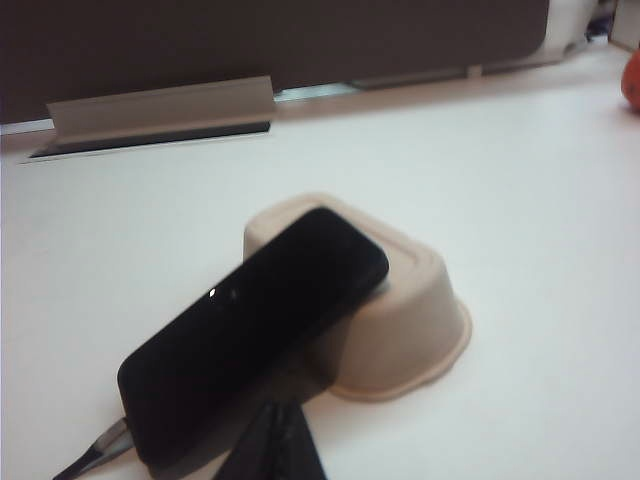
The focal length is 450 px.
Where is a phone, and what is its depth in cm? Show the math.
Position in the image: (321, 267)
Opposite edges: (129, 428), (359, 231)
Size in pixels = sqrt((359 - 129)**2 + (428 - 231)**2) = 303 px
Actual size ~ 16.7 cm
Distance from the camera = focal length * actual size / size in pixels = 450 * 16.7 / 303 = 24.8 cm
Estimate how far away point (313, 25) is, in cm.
69.5
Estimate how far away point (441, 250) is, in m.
0.374
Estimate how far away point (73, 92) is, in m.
0.762
